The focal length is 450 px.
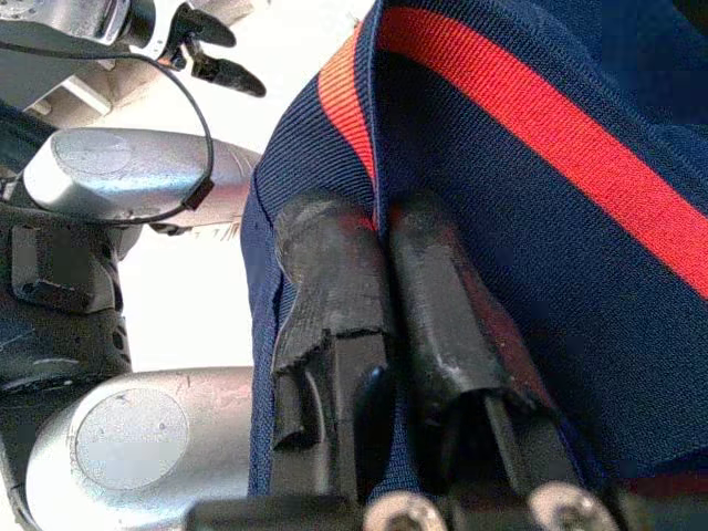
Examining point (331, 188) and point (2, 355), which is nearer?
point (331, 188)

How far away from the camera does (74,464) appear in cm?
23.4

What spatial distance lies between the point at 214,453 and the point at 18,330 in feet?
0.465

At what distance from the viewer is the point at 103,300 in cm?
32.8

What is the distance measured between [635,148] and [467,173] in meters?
0.031

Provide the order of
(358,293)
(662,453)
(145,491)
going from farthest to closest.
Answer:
1. (145,491)
2. (662,453)
3. (358,293)

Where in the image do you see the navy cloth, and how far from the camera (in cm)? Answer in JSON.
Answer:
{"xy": [575, 166], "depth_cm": 8.8}

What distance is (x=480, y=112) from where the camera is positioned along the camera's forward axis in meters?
0.090

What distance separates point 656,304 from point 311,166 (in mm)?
76

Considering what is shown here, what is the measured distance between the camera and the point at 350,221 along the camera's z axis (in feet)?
0.259

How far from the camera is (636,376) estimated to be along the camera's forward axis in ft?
0.297

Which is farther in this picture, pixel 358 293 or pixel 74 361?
pixel 74 361

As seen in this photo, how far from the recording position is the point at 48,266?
0.300m

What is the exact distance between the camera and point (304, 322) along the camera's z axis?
0.061 metres

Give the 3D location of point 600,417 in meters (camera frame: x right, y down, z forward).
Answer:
(0.052, 0.033, 0.094)

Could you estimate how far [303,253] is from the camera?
75 mm

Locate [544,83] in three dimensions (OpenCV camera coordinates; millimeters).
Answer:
(35, -32, 82)

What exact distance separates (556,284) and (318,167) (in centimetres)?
5.7
